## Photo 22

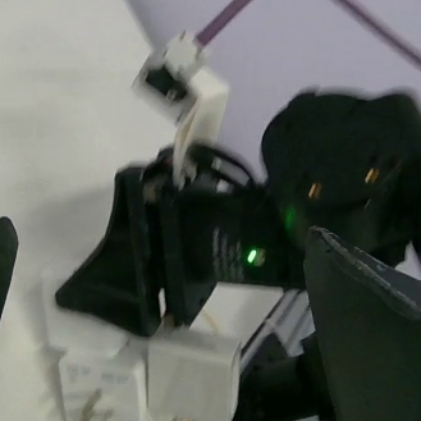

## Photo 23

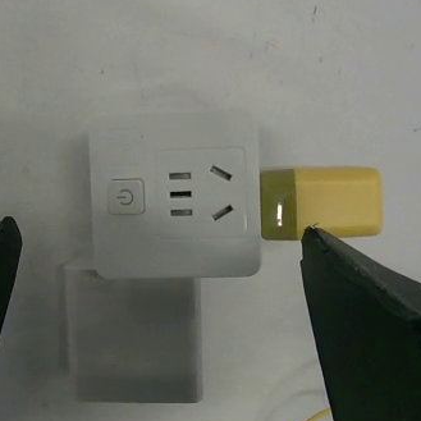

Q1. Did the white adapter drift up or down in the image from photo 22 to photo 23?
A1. Up.

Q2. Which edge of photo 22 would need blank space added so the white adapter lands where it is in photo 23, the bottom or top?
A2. Bottom.

